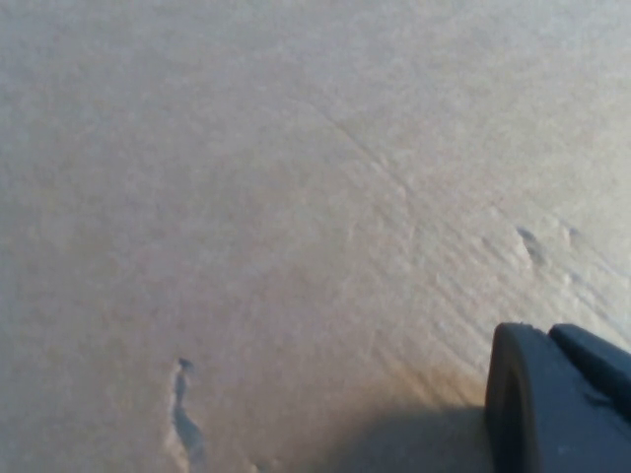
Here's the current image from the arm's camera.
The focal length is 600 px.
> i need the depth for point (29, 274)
Roughly 12.7 centimeters.
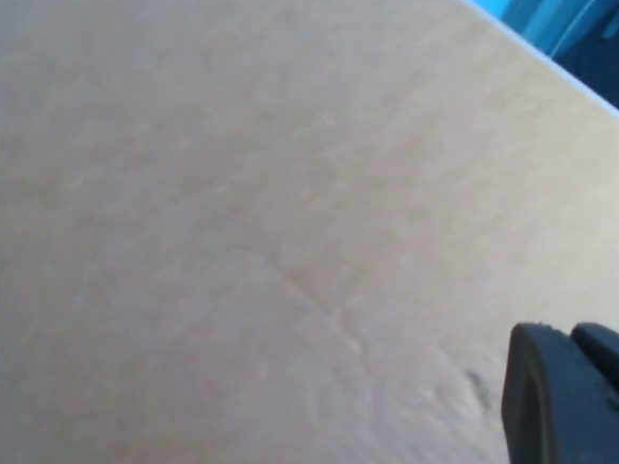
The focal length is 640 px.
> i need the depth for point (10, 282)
Roughly 16.0 centimeters.
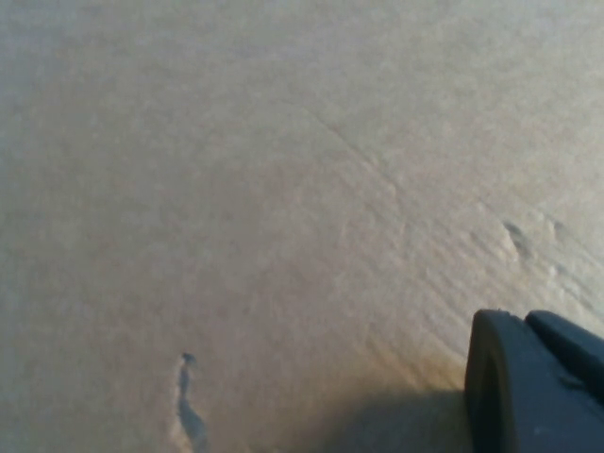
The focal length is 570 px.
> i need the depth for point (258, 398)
Roughly 11.9 centimeters.
